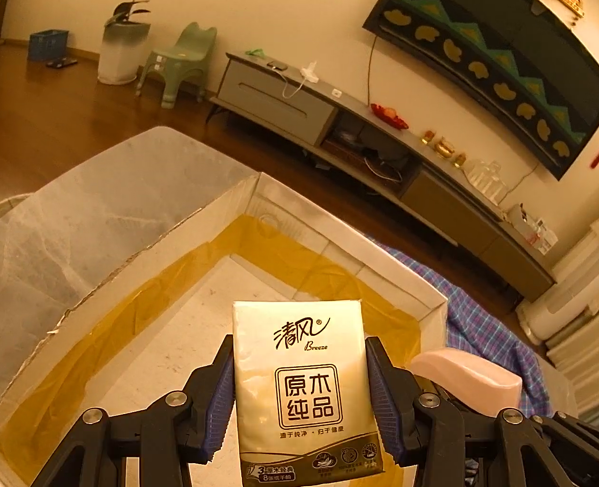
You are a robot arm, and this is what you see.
the surface at [477, 191] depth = 1.58 m.
depth of the surface at [328, 119] = 1.51 m.
the surface at [493, 274] or the surface at [405, 53] farther away = The surface at [493, 274].
the surface at [222, 471] compared to the surface at [142, 167], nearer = The surface at [222, 471].
